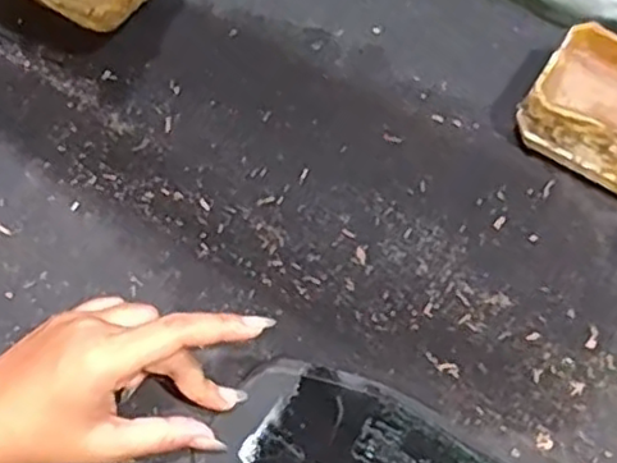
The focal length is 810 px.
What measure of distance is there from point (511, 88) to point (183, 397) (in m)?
0.26

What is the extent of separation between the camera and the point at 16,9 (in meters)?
0.53

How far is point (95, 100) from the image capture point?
0.51m

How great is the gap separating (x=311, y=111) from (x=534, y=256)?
155 millimetres

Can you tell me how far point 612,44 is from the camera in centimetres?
46.9

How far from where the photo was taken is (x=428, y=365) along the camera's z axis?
1.412 ft

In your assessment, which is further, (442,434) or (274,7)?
(274,7)

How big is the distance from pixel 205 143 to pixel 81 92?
0.289 ft

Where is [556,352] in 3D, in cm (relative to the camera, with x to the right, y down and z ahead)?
(13.7, 6.8, 46.1)

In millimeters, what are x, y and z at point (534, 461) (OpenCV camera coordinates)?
(112, 114, 407)

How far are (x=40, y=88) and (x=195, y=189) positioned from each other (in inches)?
4.83

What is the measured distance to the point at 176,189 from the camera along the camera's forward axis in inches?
18.94

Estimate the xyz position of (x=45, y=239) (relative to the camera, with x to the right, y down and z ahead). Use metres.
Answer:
(-0.142, 0.004, 0.432)

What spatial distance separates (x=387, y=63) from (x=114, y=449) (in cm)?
27.3

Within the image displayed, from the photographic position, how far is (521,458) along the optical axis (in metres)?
0.41

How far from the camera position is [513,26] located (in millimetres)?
504

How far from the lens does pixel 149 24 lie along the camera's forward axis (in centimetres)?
51.1

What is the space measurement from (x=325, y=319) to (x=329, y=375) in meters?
0.04

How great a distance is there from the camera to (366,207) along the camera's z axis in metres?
0.49

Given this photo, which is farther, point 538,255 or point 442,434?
point 538,255

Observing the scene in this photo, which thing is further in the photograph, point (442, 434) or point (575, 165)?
point (575, 165)
